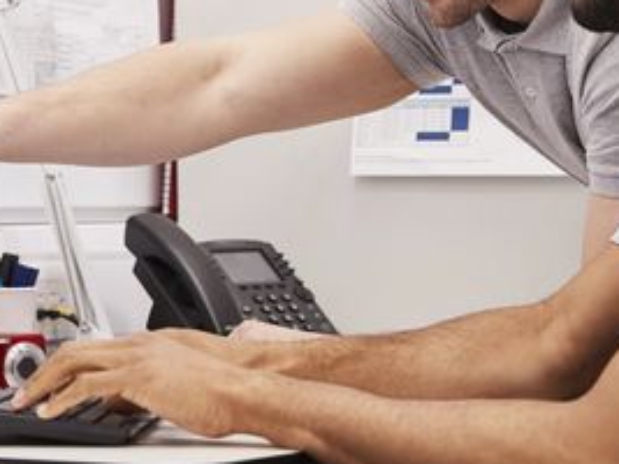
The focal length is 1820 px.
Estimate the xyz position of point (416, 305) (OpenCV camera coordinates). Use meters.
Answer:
(0.14, 0.09, 2.36)

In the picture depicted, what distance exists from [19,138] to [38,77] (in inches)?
19.0

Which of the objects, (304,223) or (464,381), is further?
(304,223)

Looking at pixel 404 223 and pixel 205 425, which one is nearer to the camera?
pixel 205 425

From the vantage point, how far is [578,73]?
187cm

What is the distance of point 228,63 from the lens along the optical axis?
211cm

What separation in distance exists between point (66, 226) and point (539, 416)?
1012 mm

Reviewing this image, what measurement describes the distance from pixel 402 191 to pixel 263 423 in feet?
3.35

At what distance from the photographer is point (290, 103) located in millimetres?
2099

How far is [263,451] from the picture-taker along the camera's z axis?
1.37m

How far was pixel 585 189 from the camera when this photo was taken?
2212 mm

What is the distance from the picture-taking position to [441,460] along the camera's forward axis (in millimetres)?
1325

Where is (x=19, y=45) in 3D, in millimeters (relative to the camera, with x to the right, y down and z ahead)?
(-377, -243, 2341)

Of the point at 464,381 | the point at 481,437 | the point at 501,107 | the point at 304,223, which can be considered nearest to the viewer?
the point at 481,437

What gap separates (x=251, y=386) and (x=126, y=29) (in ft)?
4.07

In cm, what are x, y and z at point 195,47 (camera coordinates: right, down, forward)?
(-13, -21, 211)

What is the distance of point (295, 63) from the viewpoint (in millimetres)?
2080

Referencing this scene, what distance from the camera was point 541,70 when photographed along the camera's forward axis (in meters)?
1.93

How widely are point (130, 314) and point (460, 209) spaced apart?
481 mm

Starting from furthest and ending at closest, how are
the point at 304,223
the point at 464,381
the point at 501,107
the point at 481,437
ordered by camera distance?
the point at 304,223
the point at 501,107
the point at 464,381
the point at 481,437

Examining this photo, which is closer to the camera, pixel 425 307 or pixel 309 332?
pixel 309 332

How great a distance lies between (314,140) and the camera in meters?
2.44

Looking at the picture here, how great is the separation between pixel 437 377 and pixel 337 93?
1.71 ft
